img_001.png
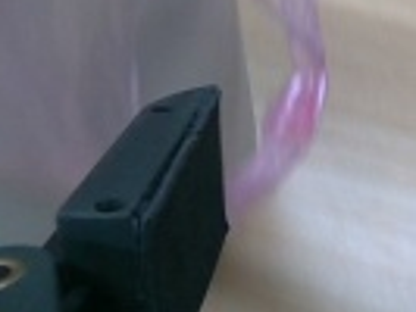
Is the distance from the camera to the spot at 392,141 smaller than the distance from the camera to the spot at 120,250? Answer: no
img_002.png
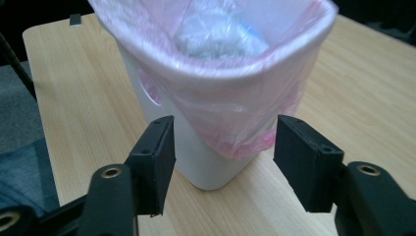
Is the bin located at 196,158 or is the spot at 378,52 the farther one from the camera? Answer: the spot at 378,52
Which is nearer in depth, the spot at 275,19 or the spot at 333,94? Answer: the spot at 275,19
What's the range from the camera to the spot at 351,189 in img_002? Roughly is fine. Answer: 6 cm
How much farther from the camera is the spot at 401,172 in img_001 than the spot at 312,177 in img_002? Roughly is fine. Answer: 14 cm
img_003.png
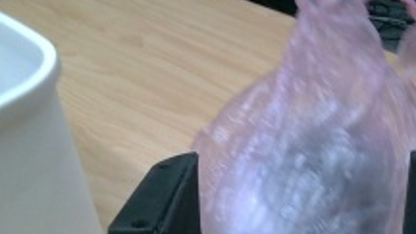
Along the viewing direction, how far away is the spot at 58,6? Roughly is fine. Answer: 62 cm
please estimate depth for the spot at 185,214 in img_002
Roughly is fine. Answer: 20 cm
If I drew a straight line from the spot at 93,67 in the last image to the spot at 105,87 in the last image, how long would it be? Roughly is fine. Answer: 4 cm
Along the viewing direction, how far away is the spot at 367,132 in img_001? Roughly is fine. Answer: 22 cm
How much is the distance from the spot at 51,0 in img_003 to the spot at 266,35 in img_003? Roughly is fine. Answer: 31 cm
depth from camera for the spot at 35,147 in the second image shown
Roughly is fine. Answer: 35 cm
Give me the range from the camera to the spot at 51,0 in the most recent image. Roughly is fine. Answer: 64 cm
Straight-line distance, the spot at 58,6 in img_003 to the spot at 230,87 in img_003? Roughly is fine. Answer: 31 cm
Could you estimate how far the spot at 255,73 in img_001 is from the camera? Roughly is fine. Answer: 25 cm
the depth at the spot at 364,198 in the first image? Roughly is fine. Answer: 21 cm
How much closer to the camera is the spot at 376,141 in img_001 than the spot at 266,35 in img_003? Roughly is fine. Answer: 32 cm
